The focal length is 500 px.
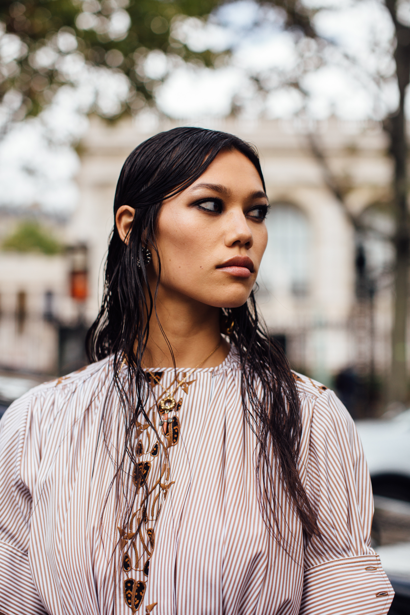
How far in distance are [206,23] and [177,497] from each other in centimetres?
765

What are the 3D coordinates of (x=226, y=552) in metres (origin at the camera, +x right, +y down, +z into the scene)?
(0.05, 0.55, 1.13)

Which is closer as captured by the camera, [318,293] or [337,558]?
[337,558]

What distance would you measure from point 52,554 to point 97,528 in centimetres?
13

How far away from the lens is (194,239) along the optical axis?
1.22 metres

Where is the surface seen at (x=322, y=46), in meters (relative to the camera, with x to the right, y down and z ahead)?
(1.72, -3.81, 7.33)

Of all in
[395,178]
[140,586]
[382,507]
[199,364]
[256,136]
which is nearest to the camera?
[140,586]

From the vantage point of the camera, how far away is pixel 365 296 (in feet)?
35.6

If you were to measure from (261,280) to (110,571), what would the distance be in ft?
2.76

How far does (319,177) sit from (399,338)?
15.5 metres

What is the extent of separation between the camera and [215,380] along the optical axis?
1.34m

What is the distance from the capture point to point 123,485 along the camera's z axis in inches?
48.2

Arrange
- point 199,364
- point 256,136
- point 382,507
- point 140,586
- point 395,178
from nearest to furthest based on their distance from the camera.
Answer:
point 140,586 < point 199,364 < point 382,507 < point 395,178 < point 256,136

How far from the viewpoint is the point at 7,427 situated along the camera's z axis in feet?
4.53

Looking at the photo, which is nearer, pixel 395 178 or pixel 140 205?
pixel 140 205

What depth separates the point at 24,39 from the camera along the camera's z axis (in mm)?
7207

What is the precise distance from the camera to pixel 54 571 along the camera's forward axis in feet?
4.01

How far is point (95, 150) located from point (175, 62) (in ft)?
46.8

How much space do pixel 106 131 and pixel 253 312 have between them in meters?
20.4

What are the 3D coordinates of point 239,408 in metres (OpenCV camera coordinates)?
(0.09, 0.26, 1.30)

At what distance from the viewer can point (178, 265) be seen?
4.11ft

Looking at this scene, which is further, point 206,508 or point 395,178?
point 395,178

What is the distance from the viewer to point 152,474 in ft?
4.06
